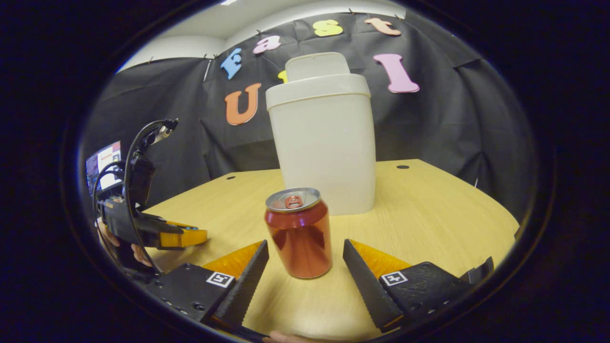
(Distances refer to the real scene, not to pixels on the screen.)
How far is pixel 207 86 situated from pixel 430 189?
5.140ft

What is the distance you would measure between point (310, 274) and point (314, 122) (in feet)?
0.845

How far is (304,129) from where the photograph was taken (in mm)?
256

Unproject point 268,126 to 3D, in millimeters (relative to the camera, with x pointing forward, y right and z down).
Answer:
(821, -220, -328)

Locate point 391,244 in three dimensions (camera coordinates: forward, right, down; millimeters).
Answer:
(182, 127, 116)

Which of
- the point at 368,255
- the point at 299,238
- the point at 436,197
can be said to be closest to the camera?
the point at 368,255

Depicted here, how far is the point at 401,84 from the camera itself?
49.4 cm

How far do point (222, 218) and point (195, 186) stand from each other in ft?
2.607

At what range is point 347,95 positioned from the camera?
0.217m

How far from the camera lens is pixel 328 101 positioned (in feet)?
0.745

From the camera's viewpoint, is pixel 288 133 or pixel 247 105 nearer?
pixel 288 133

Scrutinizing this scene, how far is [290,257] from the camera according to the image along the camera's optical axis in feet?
0.459

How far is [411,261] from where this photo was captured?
13.4cm

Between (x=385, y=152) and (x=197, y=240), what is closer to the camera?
(x=197, y=240)

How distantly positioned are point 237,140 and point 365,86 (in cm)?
89.3

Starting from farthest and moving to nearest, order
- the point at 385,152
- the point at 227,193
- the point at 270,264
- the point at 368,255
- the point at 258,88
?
the point at 258,88, the point at 385,152, the point at 227,193, the point at 270,264, the point at 368,255

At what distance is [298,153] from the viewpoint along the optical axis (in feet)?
0.903

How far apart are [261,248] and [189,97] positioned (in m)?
1.326

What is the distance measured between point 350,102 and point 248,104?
83.9 cm

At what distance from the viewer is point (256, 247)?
128 mm

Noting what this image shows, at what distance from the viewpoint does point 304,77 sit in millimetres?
370

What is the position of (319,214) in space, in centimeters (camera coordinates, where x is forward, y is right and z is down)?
(13.6, 1.2, 4.0)

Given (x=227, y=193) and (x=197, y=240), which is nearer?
(x=197, y=240)
